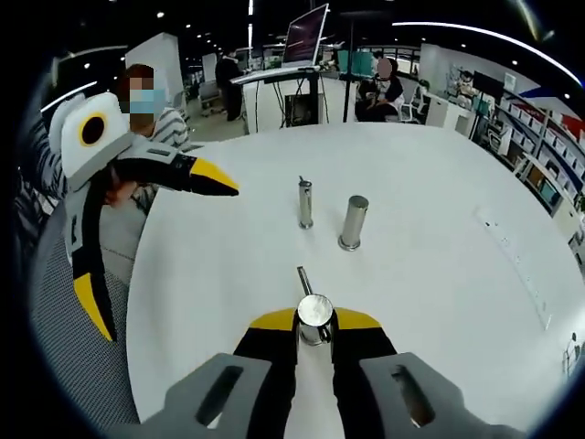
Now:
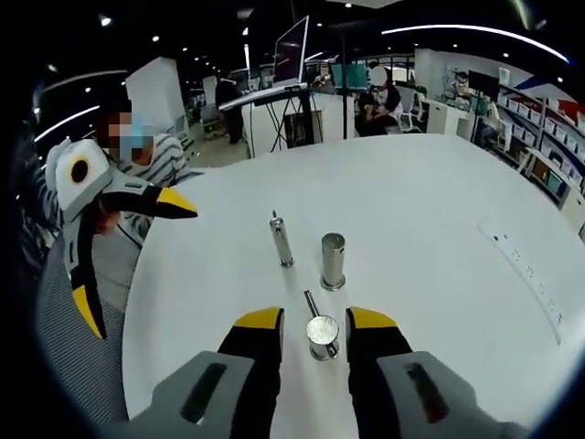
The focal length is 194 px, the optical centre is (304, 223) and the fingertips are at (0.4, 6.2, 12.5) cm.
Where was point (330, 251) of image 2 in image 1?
[355, 210]
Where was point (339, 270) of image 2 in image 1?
[358, 231]
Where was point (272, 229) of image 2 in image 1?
[301, 189]
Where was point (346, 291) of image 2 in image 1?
[361, 252]
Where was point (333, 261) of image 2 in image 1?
[355, 221]
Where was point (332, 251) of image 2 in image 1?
[357, 210]
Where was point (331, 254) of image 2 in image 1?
[355, 213]
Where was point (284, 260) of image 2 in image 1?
[304, 221]
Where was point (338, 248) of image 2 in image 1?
[363, 207]
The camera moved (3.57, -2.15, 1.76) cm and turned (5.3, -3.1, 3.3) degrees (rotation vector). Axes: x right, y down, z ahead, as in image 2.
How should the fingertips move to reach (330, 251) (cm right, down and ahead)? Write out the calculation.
In image 1: (355, 210)
Lens distortion: small
Without the rotation = (355, 210) rotated by (-5.3, 3.1, -3.3) degrees = (366, 225)
Parallax in x = 366 - 330 = 36 px
Pixels from centre = 366 - 304 = 62 px
Depth = (focal length × move right - pixels from centre × move ahead) / parallax = (194 × 3.57 - 62 × 1.76) / 36 = (692.58 - 109.12) / 36 = 583.46 / 36 = 16.2 cm
Right of the camera = (x - centre x) × depth / focal length = (330 - 304) × 16.2 / 194 = 2.2 cm
Down from the camera = (y - centre y) × depth / focal length = (251 - 223) × 16.2 / 194 = 2.3 cm
Offset = (right, down, depth) - fingertips = (2.2, 2.3, 16.2) - (0.4, 6.2, 12.5) = (1.8, -3.9, 3.7) cm
Would closing now pinch that exact spot? no
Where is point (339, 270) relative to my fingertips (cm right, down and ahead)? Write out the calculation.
In image 1: (358, 231)
Lens distortion: small
Without the rotation = (358, 231) rotated by (-5.3, 3.1, -3.3) degrees = (371, 246)
Parallax in x = 371 - 339 = 32 px
Pixels from centre = 371 - 304 = 67 px
Depth = (focal length × move right - pixels from centre × move ahead) / parallax = (194 × 3.57 - 67 × 1.76) / 32 = (692.58 - 117.92) / 32 = 574.66 / 32 = 18.0 cm
Right of the camera ≈ 3.4 cm
Down from the camera ≈ 4.5 cm
Offset = (right, down, depth) - fingertips = (3.4, 4.5, 18.0) - (0.4, 6.2, 12.5) = (3.0, -1.7, 5.5) cm
Would closing now pinch that exact spot? no
